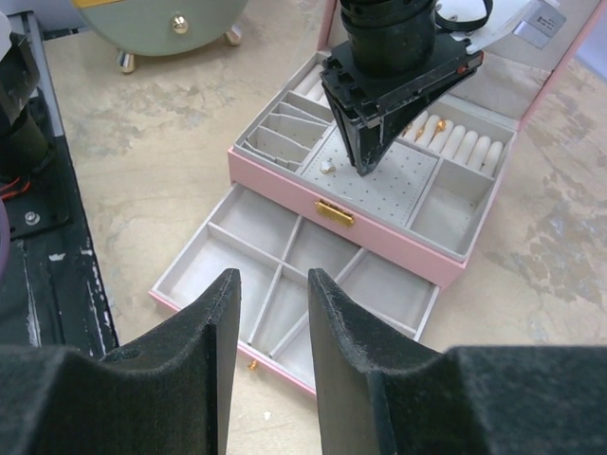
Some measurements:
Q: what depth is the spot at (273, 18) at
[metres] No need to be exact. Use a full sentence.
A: The spot at (273, 18) sits 0.62 m from the camera.
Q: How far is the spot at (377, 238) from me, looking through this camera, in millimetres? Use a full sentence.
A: Along the camera's viewing axis, the spot at (377, 238) is 359 mm out.
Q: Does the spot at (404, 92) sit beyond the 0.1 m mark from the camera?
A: yes
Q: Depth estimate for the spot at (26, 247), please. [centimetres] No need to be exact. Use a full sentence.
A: The spot at (26, 247) is at a depth of 38 cm.
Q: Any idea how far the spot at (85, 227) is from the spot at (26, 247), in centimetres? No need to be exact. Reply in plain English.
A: Straight-line distance, the spot at (85, 227) to the spot at (26, 247): 6 cm.
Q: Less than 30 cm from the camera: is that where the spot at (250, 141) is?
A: no
